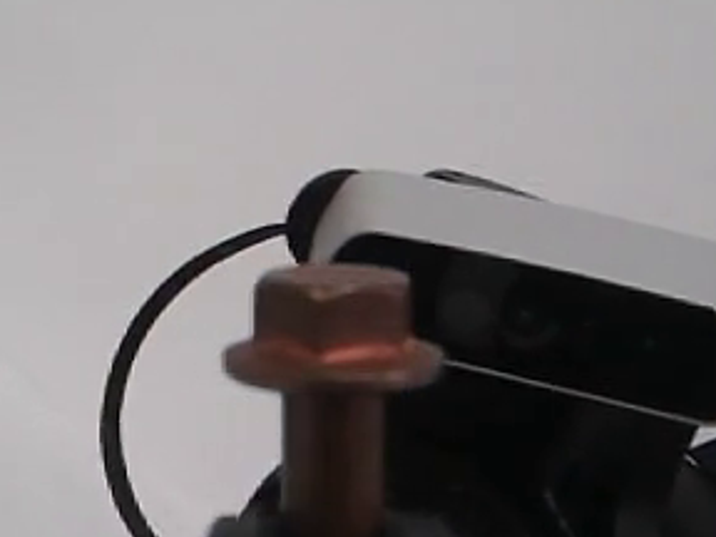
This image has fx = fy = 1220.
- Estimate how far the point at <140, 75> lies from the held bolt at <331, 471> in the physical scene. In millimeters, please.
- 654 millimeters or so.
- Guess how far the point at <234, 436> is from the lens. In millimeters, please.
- Its depth is about 746 millimeters.
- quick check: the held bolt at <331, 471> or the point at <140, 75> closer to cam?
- I'd say the held bolt at <331, 471>.
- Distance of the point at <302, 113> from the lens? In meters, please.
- Its depth is about 0.722 meters.
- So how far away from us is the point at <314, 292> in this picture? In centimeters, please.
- It's about 10.2 centimeters away.
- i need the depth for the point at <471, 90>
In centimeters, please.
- 71.0 centimeters from the camera.
